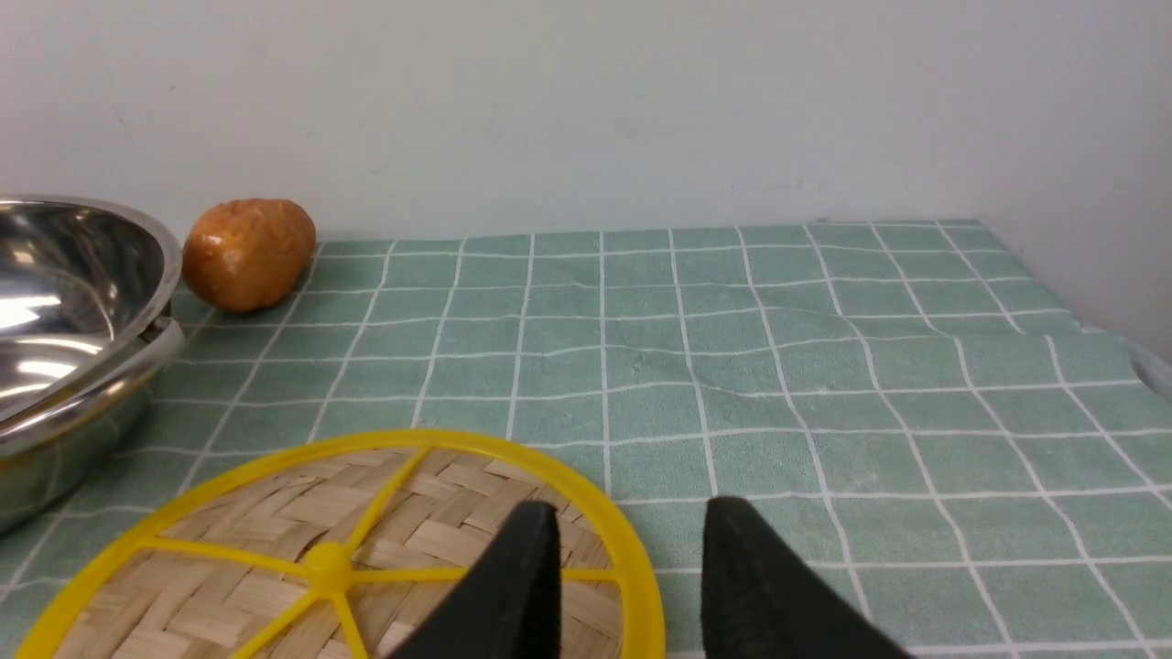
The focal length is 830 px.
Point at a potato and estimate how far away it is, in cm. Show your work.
Pixel: (254, 234)
Edges: (249, 199), (249, 310)
Size in pixels = 310 - 199 = 111 px
Real size ≈ 6.6 cm
Distance = focal length * real size / size in pixels = 830 * 6.6 / 111 = 49.4 cm
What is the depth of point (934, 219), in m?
0.580
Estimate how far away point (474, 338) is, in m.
0.472
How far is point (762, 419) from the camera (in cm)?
40.0
